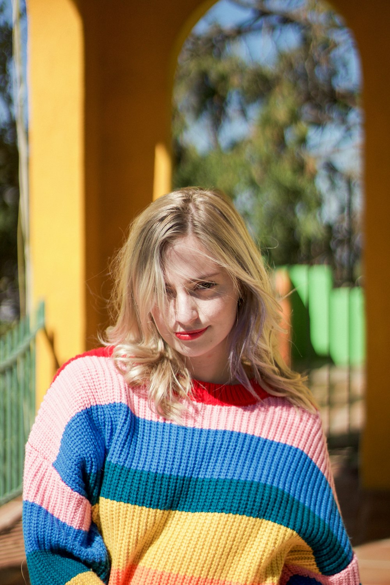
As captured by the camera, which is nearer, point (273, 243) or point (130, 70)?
point (130, 70)

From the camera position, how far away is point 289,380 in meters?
1.55

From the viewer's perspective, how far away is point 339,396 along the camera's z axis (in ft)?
26.8

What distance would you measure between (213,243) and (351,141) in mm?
10980

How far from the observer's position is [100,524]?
131cm

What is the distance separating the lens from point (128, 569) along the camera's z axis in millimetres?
1303

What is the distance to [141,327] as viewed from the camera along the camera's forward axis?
147cm

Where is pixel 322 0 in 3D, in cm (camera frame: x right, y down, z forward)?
(89, -205, 429)

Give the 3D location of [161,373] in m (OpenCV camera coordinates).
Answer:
(-0.08, 0.19, 1.41)

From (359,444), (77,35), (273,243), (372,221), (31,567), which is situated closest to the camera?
(31,567)

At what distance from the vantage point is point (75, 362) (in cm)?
138

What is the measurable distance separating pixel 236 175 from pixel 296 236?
1576 millimetres

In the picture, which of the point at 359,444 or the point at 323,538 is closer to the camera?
the point at 323,538

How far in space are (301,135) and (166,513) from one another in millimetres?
10866

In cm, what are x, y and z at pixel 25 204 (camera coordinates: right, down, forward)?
(-103, -54, 372)

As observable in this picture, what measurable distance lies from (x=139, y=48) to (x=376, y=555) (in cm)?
321

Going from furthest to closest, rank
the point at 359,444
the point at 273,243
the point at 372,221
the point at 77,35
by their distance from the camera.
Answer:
the point at 273,243 → the point at 359,444 → the point at 372,221 → the point at 77,35

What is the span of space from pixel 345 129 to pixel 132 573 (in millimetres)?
11408

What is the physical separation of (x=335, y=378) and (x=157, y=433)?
8.60m

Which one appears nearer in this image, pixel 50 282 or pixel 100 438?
pixel 100 438

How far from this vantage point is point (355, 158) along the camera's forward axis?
11.4 meters

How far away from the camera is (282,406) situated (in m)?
1.50

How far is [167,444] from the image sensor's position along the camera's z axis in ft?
4.43
